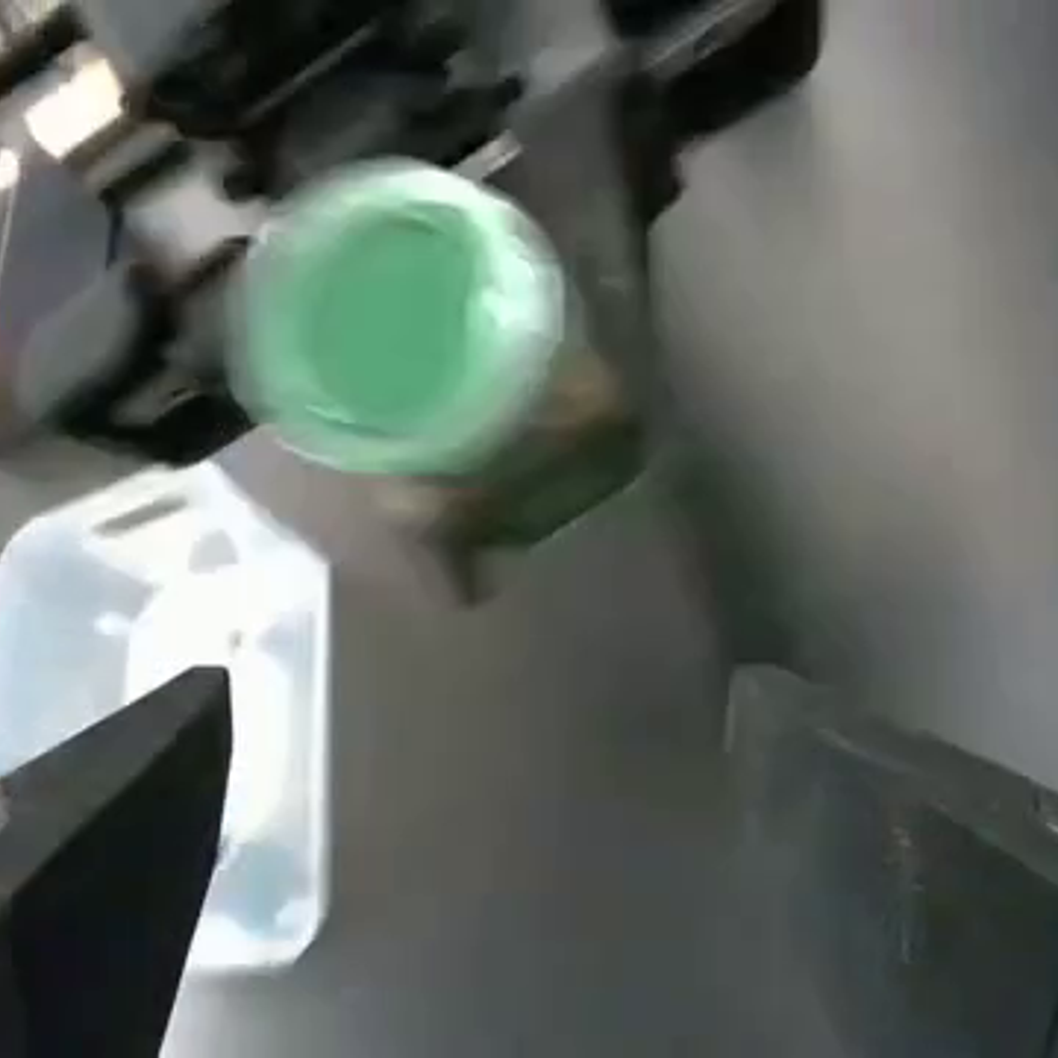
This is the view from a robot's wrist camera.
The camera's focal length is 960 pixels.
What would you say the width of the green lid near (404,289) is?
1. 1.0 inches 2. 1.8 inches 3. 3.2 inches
2
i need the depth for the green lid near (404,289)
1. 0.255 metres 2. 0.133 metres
2
